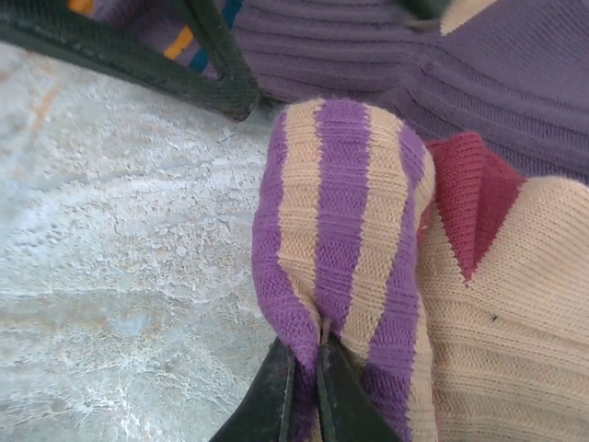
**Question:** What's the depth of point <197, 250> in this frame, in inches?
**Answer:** 5.3 inches

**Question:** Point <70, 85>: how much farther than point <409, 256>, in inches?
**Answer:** 4.1 inches

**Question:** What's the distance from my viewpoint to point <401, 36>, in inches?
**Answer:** 6.0 inches

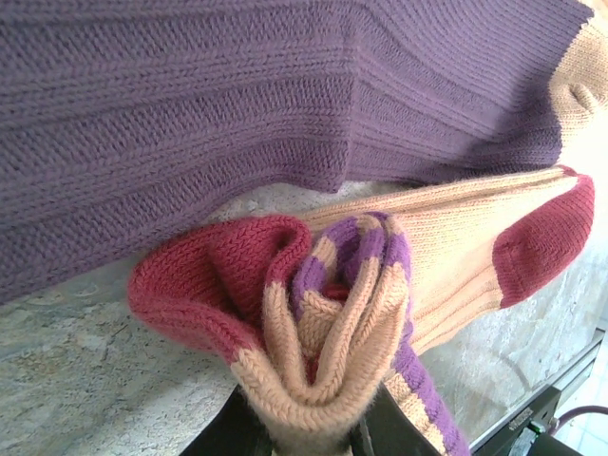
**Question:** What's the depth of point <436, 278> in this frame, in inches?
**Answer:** 5.0 inches

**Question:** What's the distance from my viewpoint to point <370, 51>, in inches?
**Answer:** 3.5 inches

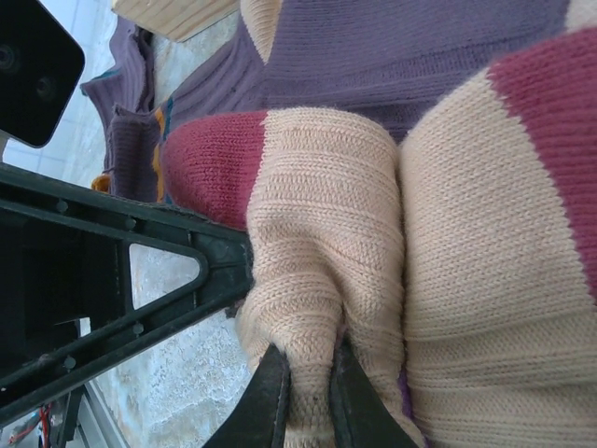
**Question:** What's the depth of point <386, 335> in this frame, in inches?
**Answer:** 3.4 inches

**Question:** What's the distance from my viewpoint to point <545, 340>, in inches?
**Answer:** 2.8 inches

